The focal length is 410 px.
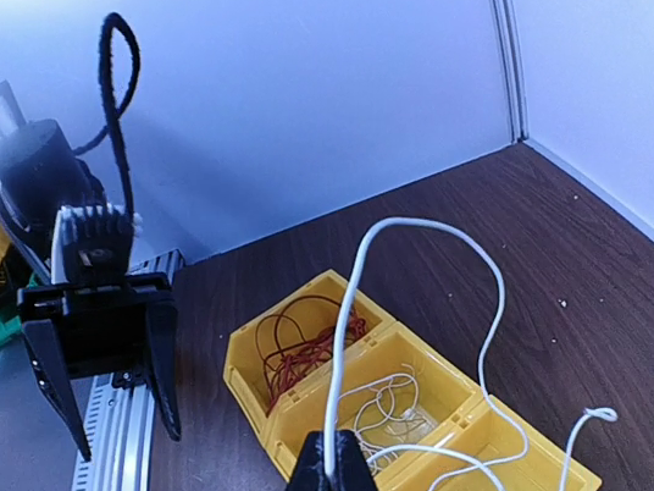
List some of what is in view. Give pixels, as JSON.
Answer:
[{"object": "white cable", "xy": [341, 338]}]

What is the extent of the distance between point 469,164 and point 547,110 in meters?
0.179

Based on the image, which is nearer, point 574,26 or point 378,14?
point 574,26

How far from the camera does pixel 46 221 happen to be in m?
0.237

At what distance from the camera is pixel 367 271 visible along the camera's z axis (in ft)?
1.906

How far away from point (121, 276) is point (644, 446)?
1.464ft

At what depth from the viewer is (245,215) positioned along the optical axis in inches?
30.19

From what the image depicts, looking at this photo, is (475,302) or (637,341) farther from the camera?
(475,302)

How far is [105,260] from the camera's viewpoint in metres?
0.189

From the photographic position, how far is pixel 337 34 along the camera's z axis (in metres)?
0.610

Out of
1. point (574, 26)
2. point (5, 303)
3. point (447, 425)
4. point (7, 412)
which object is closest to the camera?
point (447, 425)

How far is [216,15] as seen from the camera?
0.557 meters

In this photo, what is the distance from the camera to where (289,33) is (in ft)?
1.955

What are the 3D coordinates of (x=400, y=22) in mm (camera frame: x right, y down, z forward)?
(124, -370, 615)

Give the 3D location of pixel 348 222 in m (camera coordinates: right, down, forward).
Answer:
(0.035, -0.037, 0.682)

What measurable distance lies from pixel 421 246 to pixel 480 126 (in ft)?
1.082

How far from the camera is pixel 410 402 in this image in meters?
0.398

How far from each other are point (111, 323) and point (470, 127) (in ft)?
2.360
